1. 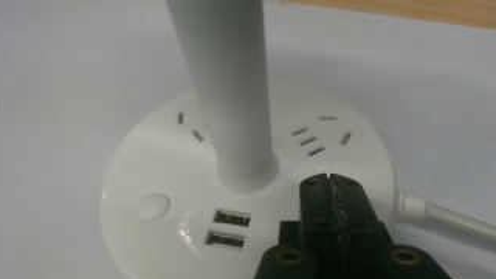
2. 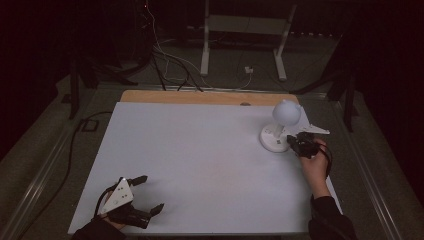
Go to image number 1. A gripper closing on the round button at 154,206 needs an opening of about 12 mm.
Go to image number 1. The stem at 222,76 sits 88 mm from the camera.
